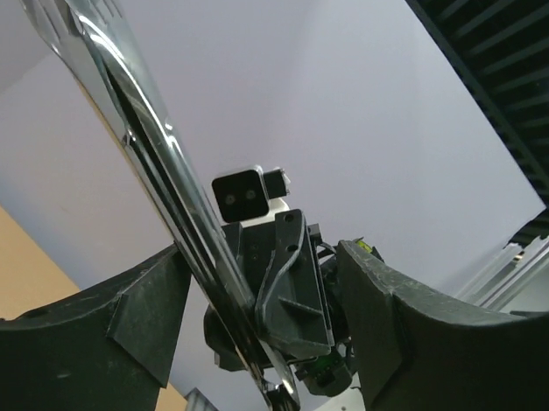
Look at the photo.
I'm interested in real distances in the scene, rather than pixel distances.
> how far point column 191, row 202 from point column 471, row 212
It's about 0.827 m.
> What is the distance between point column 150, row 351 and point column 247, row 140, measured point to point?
Around 0.661 m.
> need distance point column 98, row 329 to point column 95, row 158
0.741 m
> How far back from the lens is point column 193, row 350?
About 0.761 m from the camera.
